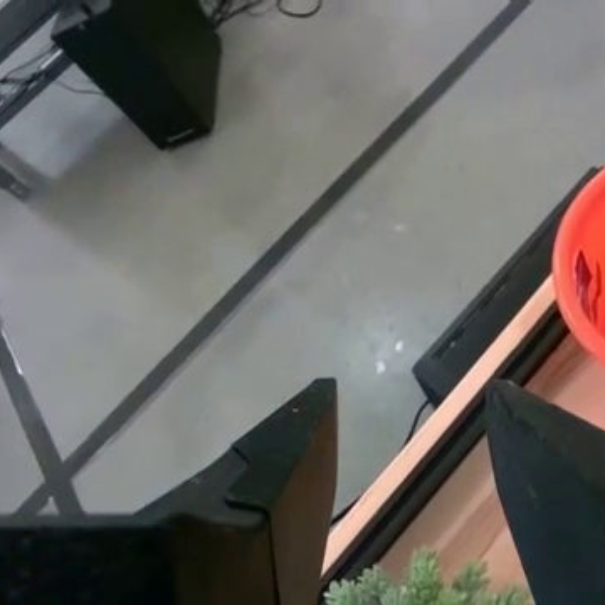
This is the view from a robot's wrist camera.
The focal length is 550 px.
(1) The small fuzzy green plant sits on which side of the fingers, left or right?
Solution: right
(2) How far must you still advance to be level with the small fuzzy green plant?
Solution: 5.1 inches
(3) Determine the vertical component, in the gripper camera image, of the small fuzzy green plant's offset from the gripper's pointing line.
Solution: 7.1 inches down
